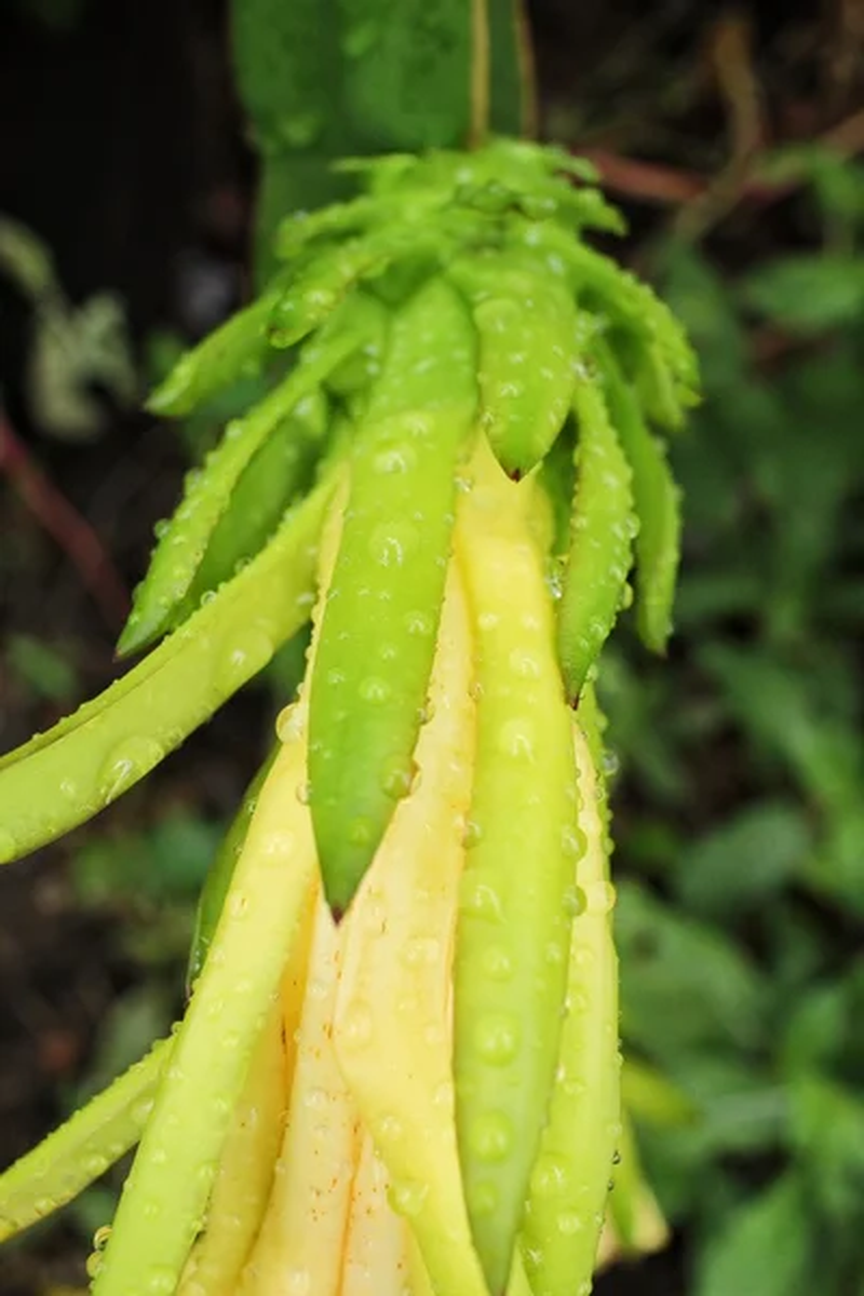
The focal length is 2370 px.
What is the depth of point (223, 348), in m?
0.283
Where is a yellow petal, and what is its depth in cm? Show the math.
Pixel: (243, 1171)
Edge pixels: (210, 1294), (279, 1003)
Span in the image = √((279 - 210)² + (1294 - 1003)²) = 299 px
True span ≈ 3.0 cm
Depth = focal length · true span / span in the image = 2370 · 3.0 / 299 = 23.8 cm
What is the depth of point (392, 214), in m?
0.293
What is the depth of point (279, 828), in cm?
23.4
